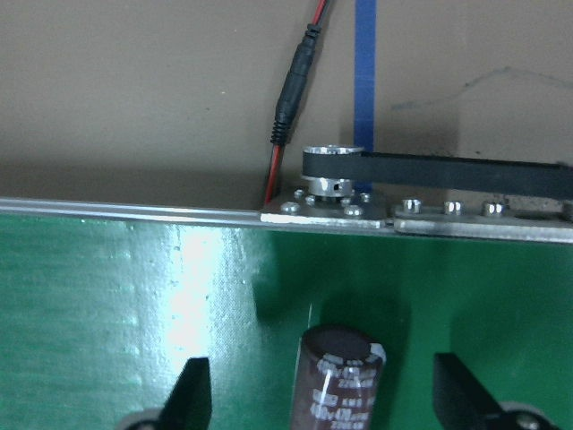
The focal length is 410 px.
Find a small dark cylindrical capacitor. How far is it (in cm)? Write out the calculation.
Pixel: (341, 360)
Opposite edges: (297, 375), (377, 385)
Apparent size = √((377 - 297)² + (385 - 375)²) = 81 px
True size ≈ 2.8 cm
Depth = focal length × true size / apparent size = 410 × 2.8 / 81 = 14.2 cm
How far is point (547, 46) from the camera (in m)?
0.19
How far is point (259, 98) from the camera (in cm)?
21.4
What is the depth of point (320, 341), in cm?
14.9
